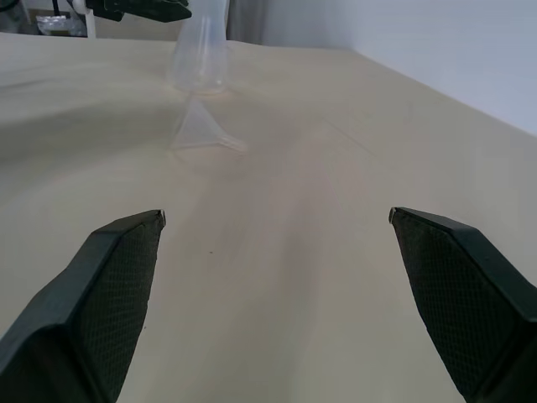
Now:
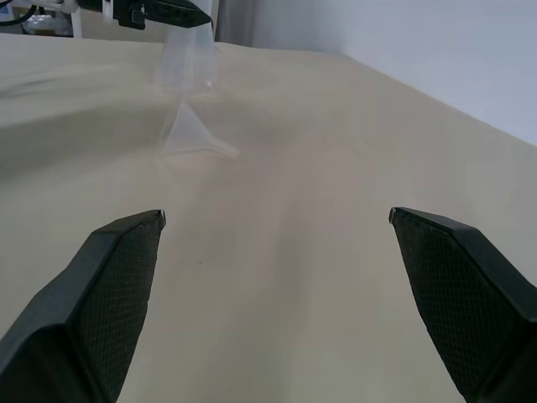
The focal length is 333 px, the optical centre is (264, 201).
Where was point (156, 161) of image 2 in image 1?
[164, 158]
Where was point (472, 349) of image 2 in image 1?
on the gripper
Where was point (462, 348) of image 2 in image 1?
on the gripper
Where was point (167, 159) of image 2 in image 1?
[174, 155]
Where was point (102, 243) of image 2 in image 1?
on the gripper
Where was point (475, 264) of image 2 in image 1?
on the gripper
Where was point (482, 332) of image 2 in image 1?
on the gripper
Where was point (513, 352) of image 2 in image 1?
on the gripper
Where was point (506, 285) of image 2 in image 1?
on the gripper
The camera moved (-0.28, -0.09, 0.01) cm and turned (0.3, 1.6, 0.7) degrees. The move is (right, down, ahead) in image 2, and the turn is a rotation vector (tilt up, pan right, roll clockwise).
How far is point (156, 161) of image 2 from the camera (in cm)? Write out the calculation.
Same point in image 1: (164, 158)
Lens distortion: small
Corrected for the turn = (164, 158) rotated by (-0.3, -1.6, -0.7) degrees = (153, 161)
Parallax in x = 153 - 156 = -3 px, too small to triangulate
Depth by eye ~ 31.3 cm
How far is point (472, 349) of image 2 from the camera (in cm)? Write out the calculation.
Same point in image 1: it moves with the camera, so can't triangulate
Depth by eye ~ 6.5 cm
